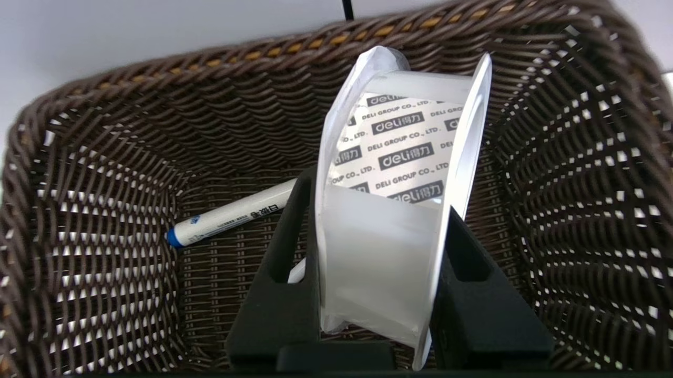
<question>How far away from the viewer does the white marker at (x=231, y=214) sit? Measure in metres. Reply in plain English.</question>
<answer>Measured from the camera, the white marker at (x=231, y=214) is 0.238 m away.</answer>
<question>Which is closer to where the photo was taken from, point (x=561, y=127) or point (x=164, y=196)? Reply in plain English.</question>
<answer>Point (x=561, y=127) and point (x=164, y=196) differ in depth, and the closer of them is point (x=561, y=127).</answer>
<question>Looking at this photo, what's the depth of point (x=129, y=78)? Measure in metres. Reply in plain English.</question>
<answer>From the lens, point (x=129, y=78) is about 0.168 m away.</answer>
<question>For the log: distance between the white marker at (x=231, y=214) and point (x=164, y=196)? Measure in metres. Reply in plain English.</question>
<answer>The direct distance between the white marker at (x=231, y=214) and point (x=164, y=196) works out to 0.054 m.</answer>
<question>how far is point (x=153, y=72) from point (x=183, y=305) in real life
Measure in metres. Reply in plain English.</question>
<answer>The distance of point (x=183, y=305) from point (x=153, y=72) is about 0.156 m.</answer>
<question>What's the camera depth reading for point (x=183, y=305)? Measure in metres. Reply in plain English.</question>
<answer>The camera is separated from point (x=183, y=305) by 0.236 m.</answer>
